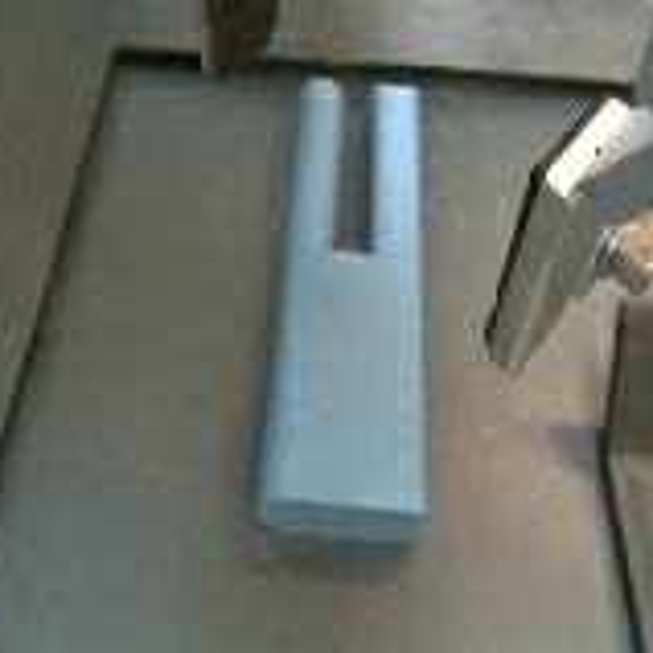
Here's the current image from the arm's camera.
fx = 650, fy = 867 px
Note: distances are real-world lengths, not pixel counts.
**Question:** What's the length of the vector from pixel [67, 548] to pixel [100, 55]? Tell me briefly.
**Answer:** approx 17.4 cm

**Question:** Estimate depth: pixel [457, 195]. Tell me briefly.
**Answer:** 28.0 cm from the camera.

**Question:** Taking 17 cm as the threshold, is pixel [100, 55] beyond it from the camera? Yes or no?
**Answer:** yes

